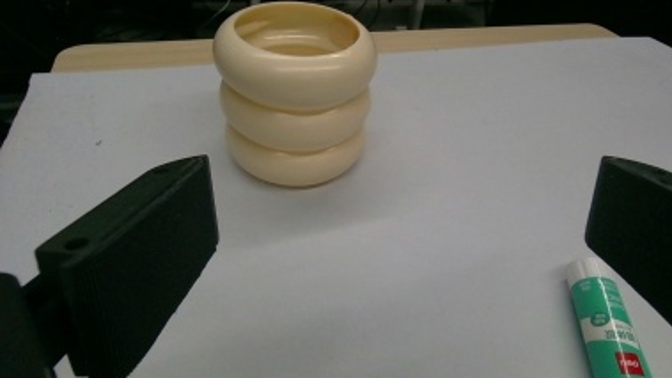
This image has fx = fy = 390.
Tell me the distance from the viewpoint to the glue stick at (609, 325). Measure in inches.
The depth is 8.0 in.
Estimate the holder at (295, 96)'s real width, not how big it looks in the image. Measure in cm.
Somewhere near 9.4 cm.
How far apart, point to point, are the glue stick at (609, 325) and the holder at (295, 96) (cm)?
About 21.0 cm.
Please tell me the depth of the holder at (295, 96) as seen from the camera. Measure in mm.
That's 217 mm.
